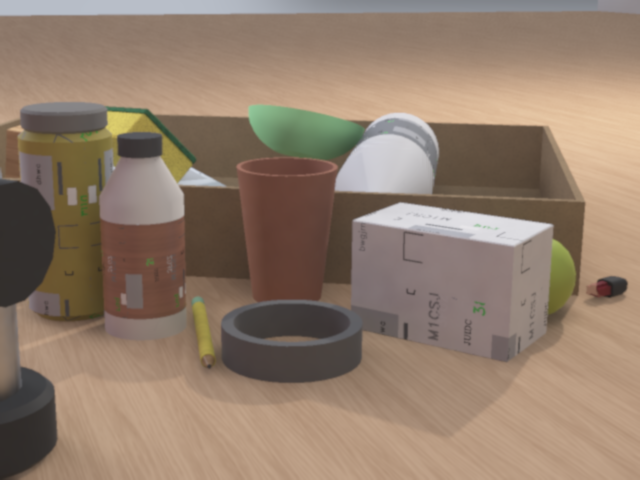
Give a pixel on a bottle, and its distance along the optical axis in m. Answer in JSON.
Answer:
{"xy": [143, 243], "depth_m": 0.696}

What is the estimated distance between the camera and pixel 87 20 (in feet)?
15.24

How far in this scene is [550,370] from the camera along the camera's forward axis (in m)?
0.67

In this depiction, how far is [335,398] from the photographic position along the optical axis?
0.62 metres

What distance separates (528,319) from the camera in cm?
69.9

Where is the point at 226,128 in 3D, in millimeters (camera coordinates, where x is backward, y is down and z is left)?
(-1229, -130, 109)

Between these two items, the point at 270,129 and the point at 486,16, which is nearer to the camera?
the point at 270,129

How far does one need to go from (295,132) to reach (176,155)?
117mm

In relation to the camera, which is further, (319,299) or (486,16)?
(486,16)

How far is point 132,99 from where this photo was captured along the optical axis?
197.0cm

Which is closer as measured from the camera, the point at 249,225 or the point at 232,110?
the point at 249,225

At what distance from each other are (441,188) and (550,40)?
2.64m

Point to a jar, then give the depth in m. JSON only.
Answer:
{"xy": [73, 192], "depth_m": 0.720}

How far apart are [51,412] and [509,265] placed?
295mm

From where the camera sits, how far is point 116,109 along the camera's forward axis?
1037 mm

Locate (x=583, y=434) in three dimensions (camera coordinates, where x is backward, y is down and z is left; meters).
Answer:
(-0.576, 0.107, -0.144)

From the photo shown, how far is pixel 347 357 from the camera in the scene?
2.152 feet

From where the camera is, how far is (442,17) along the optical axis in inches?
206.01

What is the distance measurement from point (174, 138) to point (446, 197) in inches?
12.24
